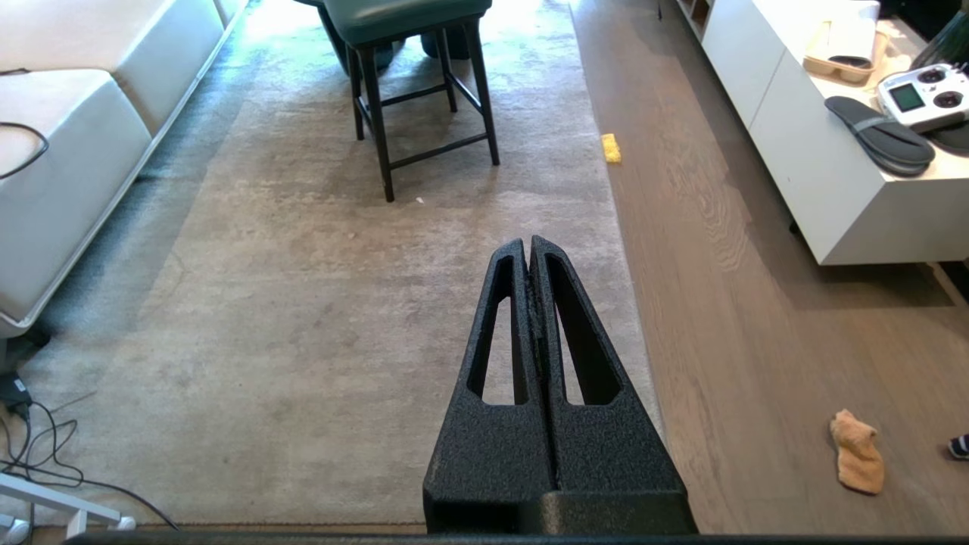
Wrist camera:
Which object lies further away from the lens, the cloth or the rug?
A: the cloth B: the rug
B
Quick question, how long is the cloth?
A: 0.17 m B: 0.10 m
A
